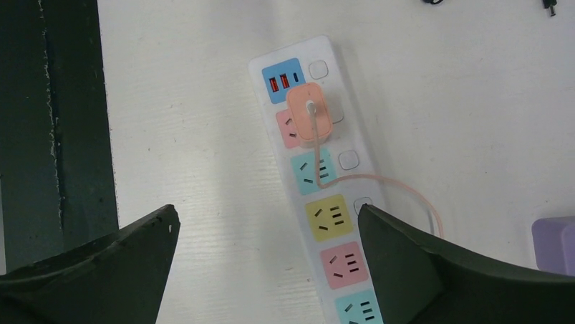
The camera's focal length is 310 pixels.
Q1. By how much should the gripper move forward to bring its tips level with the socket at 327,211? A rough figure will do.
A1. I'd say 6 cm.

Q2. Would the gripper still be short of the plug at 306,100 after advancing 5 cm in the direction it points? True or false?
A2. true

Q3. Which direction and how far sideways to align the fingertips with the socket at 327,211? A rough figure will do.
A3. Best guess: 5 cm to the right.

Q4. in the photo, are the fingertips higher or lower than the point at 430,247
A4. The fingertips are higher in the photo.

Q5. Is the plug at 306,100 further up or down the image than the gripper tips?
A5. The plug at 306,100 is further up in the image.

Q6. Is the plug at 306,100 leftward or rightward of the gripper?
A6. Right, judging by the image.

